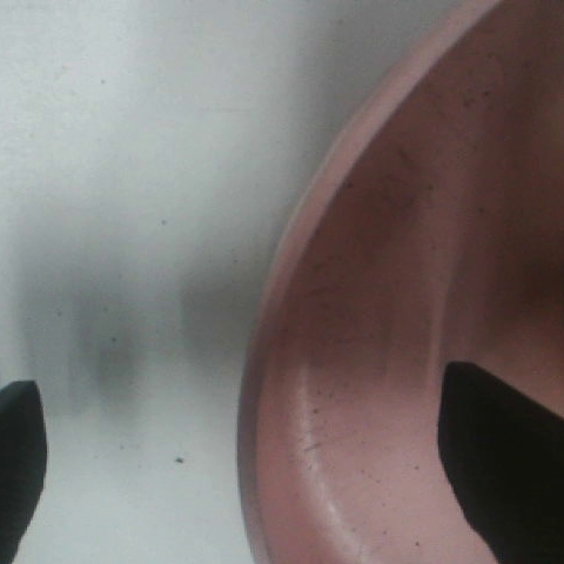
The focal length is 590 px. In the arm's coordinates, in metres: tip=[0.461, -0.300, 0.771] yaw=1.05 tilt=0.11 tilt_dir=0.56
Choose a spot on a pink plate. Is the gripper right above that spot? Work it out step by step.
Pink plate: at (384, 353)
Spot straight below the gripper: (224, 362)
Error right in the picture: about 0.035 m
Error up in the picture: about 0.007 m
Picture right, in the arm's axes = (cos(yaw), sin(yaw)) = (cos(1.05), sin(1.05)) = (0.498, 0.867)
Picture up, in the arm's axes = (-sin(yaw), cos(yaw)) = (-0.867, 0.498)
Move = error right * picture right + error up * picture up = 0.035 * (0.498, 0.867) + 0.007 * (-0.867, 0.498) = (0.011, 0.034) m
Goal = tip + move = (0.461, -0.300) + (0.011, 0.034) = (0.472, -0.266) m
Length of the move = sqrt(0.011^2 + 0.034^2) = 0.036 m
Lined up (within 0.02 m)? 0.036 >= 0.02, so no
